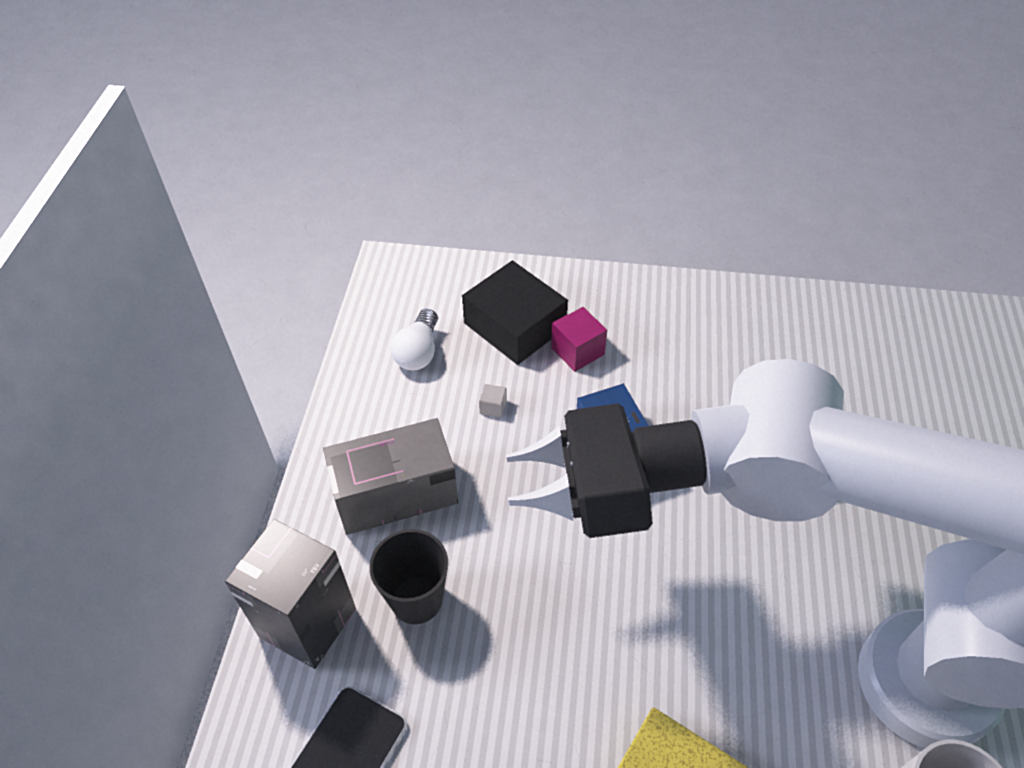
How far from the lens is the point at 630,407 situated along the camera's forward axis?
0.976m

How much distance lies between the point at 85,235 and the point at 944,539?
101.6 centimetres

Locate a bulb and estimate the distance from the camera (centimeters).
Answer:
(415, 341), 103.8 centimeters

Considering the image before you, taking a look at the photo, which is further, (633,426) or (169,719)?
(169,719)

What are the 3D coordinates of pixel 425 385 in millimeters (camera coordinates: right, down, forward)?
(-104, 2, 1061)

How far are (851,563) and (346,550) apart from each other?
0.526 metres

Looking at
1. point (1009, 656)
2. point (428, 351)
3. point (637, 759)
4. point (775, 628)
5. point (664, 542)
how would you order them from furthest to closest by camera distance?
point (428, 351), point (664, 542), point (775, 628), point (637, 759), point (1009, 656)

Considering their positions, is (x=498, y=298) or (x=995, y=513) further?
(x=498, y=298)

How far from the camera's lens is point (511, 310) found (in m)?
1.063

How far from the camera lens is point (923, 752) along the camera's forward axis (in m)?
0.697

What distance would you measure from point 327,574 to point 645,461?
0.302 m

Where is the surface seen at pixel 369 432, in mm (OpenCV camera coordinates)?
(-165, 56, 1020)

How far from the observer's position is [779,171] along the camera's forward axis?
232.6 cm

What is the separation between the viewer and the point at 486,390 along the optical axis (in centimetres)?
102.2

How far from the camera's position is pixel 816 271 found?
82.61 inches

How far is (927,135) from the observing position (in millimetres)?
2415

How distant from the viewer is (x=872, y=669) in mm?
811

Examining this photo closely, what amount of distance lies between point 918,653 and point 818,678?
10.5cm
